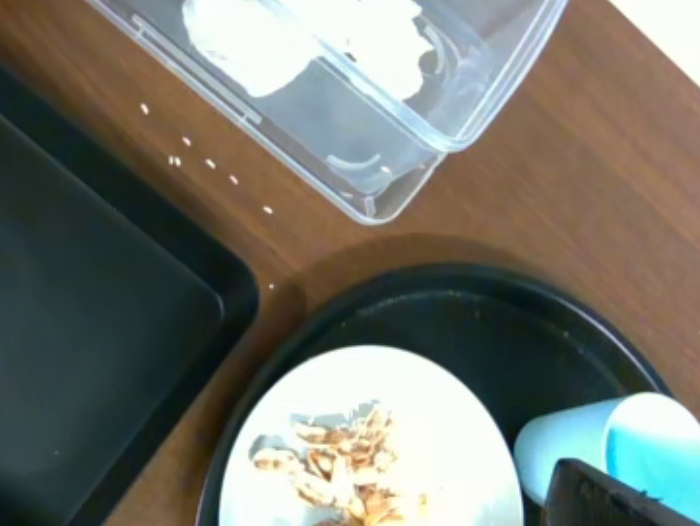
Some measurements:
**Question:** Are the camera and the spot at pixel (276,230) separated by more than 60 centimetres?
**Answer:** No

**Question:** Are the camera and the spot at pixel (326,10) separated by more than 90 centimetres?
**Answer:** No

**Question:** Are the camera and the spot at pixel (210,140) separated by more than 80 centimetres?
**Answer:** No

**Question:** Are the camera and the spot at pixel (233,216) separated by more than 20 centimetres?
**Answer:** Yes

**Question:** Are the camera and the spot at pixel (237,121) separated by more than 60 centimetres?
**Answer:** No

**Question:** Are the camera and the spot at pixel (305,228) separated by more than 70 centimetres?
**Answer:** No

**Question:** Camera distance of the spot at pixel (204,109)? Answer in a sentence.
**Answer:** Looking through the camera, the spot at pixel (204,109) is about 39.4 centimetres away.

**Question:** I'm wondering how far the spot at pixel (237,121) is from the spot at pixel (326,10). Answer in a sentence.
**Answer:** Measured in 3D, the distance from the spot at pixel (326,10) to the spot at pixel (237,121) is 9.7 centimetres.

